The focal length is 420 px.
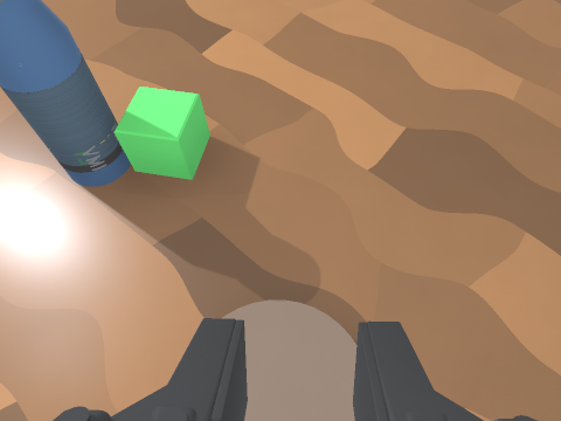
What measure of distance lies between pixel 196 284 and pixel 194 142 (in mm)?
91

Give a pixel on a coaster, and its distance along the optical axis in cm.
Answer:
(296, 363), 21.0 cm

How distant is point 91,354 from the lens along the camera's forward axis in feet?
0.73

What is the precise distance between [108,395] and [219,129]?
0.588 feet

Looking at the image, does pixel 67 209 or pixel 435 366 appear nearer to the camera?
pixel 435 366

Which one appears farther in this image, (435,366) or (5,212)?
(5,212)

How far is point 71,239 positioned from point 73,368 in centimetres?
7.8

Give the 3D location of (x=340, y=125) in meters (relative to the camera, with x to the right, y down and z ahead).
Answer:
(0.043, -0.060, 0.299)

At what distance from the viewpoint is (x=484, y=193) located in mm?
263

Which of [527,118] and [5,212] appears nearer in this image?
[5,212]

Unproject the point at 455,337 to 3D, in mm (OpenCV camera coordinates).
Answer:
(92, 66, 217)

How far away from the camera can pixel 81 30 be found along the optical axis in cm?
36.9

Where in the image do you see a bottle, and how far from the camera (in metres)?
(48, 84), 0.212 metres

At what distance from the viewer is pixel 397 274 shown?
23.7 cm

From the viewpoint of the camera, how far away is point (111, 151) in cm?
26.5

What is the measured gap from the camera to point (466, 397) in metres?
0.20

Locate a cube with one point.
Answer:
[164,132]

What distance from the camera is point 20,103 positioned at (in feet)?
0.72

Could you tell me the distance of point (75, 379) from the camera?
21.5 centimetres

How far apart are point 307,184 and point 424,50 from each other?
165 millimetres
